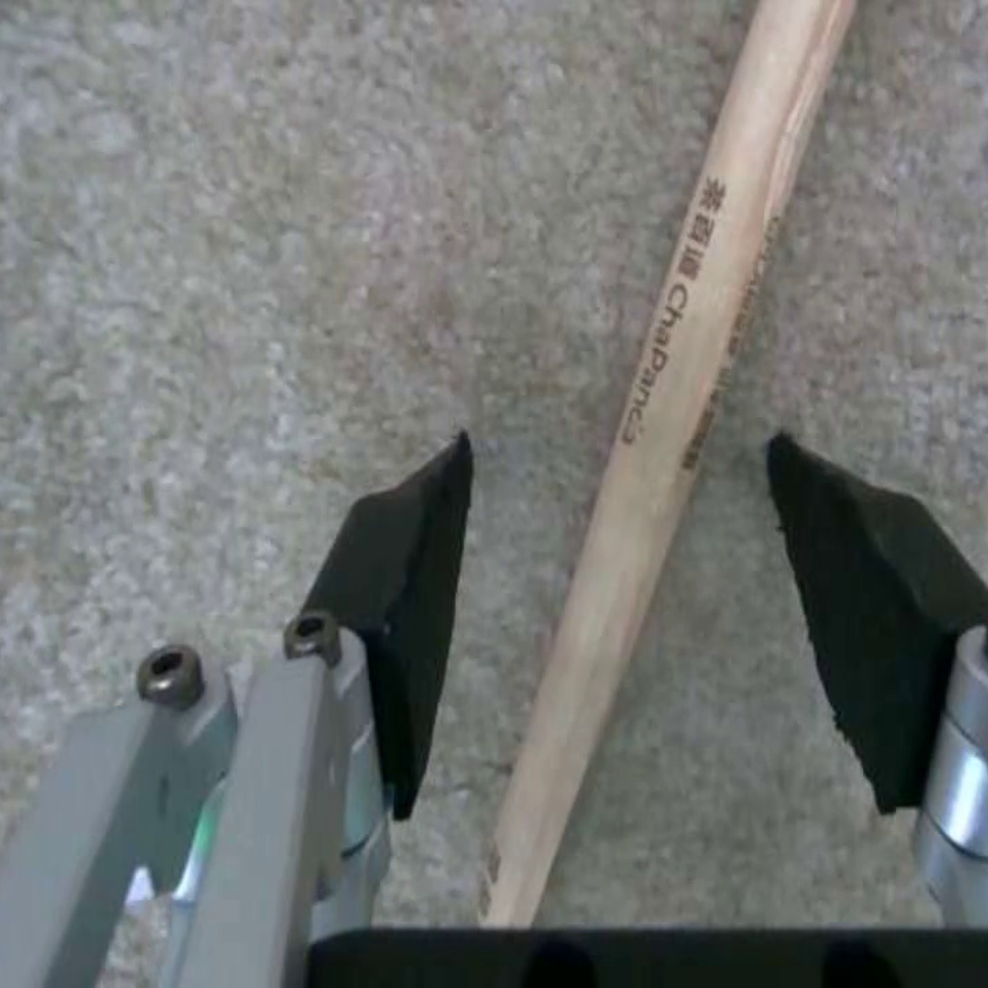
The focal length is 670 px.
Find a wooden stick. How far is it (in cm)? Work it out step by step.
Location: (657, 410)
Edges: (612, 442), (696, 470)
Span in pixels = sqrt((696 - 612)^2 + (470 - 442)^2) = 89 px
Actual span: about 1.6 cm
Distance from the camera = focal length * actual span / span in pixels = 670 * 1.6 / 89 = 12.0 cm
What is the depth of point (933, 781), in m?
0.085
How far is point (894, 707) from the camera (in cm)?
8.9
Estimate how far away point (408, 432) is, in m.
0.135
